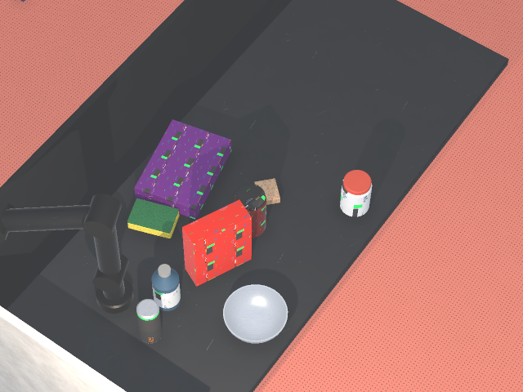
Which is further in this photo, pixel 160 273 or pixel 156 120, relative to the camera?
pixel 156 120

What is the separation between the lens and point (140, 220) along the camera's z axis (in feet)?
10.975

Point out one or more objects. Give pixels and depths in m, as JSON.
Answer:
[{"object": "sponge", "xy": [153, 218], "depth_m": 3.348}]

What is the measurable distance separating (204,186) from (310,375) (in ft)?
2.493

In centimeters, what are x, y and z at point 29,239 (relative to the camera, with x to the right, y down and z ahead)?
(-58.7, 11.1, 337.0)

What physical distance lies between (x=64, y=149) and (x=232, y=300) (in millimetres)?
558

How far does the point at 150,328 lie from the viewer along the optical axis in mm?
3125

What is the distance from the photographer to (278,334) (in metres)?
3.163

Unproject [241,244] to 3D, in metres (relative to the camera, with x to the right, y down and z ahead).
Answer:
(-0.049, 0.118, 3.235)

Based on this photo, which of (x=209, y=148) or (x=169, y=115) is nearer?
(x=209, y=148)

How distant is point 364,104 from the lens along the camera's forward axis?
3.591m

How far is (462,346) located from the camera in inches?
153.05

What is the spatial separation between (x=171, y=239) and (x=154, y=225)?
0.183 ft

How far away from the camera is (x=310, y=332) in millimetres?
3907

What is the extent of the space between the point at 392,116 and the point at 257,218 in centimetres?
53.7

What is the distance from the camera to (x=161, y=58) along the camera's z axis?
11.421ft

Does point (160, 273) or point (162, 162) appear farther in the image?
point (162, 162)

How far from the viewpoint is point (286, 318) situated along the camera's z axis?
10.410ft
